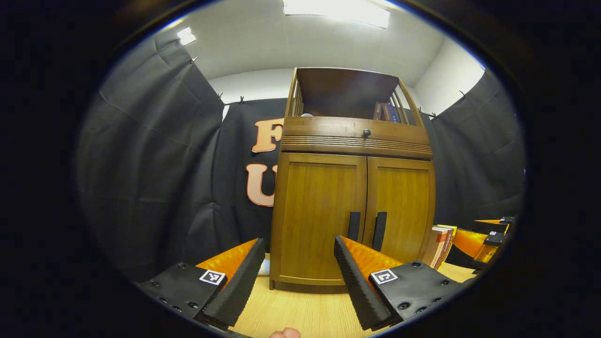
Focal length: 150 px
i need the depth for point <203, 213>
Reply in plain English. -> Judging by eye, point <203, 213> is 80.4 centimeters from the camera.
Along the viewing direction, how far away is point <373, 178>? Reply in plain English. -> The z-distance from the camera to point <373, 178> is 44.6 centimeters.
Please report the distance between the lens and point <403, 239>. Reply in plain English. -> Point <403, 239> has a depth from the camera of 37.0 centimeters.
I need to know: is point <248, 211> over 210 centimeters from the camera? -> nope
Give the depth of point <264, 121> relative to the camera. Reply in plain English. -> Seen from the camera, point <264, 121> lies at a depth of 107.3 centimeters.
